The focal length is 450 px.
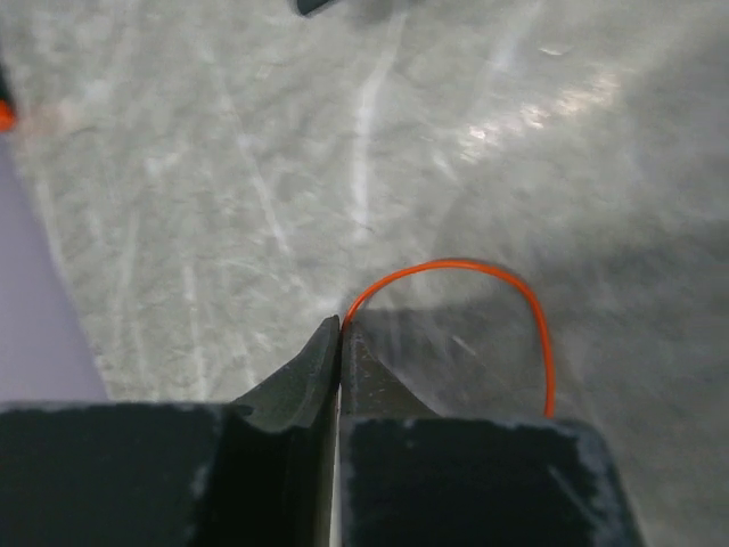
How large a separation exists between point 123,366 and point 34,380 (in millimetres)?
77

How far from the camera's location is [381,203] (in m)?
0.134

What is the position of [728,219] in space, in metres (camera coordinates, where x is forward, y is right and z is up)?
(0.090, 0.075, 0.012)

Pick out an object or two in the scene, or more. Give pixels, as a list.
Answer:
- thin orange-red cable (456, 264)

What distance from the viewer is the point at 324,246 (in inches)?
5.92

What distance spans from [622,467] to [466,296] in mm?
60

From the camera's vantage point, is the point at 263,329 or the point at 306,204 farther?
the point at 263,329

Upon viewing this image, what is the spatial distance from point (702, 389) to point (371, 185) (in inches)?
3.84

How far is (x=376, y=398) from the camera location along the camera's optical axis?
3.26 inches

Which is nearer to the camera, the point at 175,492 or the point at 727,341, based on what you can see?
the point at 175,492

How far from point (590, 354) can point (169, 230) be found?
0.171 m

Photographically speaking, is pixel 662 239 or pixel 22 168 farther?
pixel 22 168

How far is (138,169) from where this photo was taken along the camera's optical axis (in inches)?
7.73

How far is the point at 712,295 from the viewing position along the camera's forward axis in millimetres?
95

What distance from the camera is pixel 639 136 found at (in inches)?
3.71

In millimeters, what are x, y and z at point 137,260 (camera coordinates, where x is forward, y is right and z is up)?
(217, -111, 8)

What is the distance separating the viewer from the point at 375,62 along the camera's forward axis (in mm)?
122

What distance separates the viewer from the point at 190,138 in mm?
172
